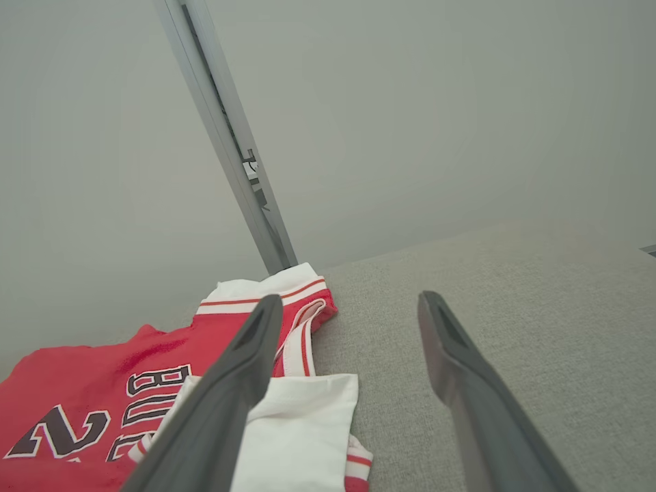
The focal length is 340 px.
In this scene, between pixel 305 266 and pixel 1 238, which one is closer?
pixel 305 266

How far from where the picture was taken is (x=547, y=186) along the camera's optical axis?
659 millimetres

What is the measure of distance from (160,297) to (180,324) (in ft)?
1.181

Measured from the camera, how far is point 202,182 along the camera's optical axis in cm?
65.3

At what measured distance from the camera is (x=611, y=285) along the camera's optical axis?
0.281 metres

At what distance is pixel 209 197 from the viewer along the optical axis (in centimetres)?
66.5

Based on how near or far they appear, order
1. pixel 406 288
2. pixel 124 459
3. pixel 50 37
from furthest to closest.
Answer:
pixel 50 37 → pixel 406 288 → pixel 124 459

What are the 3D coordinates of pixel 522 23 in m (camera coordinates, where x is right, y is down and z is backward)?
(0.329, -0.377, -0.541)

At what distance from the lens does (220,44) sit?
56.7cm

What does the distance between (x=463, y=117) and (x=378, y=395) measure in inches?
21.32

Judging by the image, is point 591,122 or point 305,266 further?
point 591,122

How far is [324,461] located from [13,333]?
3.017ft

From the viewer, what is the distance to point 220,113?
61.3cm

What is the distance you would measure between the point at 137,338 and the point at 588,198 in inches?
32.62

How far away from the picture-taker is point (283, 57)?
1.886 feet

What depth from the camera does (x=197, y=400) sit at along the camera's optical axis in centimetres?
7.2

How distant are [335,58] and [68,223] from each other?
1.955 feet

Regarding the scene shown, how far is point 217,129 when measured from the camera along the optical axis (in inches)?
24.27

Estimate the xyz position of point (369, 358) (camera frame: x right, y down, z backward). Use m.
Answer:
(0.035, 0.094, -0.280)

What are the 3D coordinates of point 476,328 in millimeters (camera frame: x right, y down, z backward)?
(126, 70, -280)

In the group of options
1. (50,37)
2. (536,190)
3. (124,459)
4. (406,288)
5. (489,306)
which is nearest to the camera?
(124,459)

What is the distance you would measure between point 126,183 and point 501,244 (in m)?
0.648

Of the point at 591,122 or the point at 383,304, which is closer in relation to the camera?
the point at 383,304
